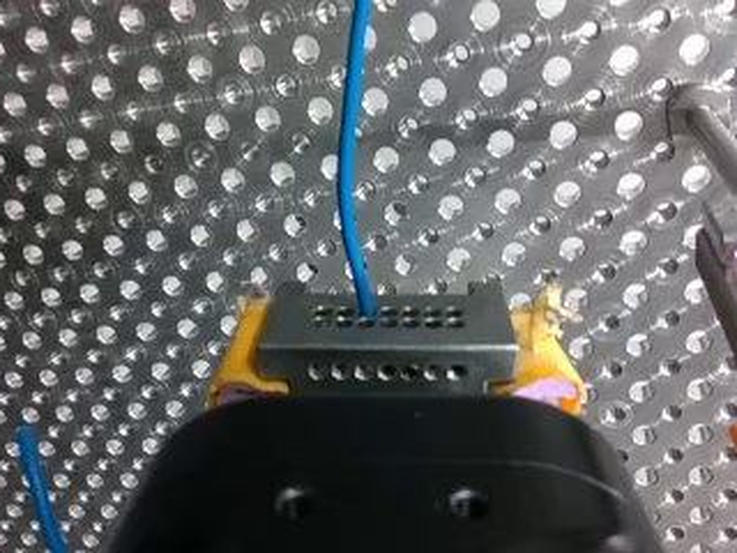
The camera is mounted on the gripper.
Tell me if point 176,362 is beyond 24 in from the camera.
nope
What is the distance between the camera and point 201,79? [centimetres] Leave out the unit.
24.9
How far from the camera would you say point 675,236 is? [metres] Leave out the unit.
0.231
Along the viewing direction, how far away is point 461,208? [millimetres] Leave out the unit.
245
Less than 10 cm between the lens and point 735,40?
nope
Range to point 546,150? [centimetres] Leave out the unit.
23.0
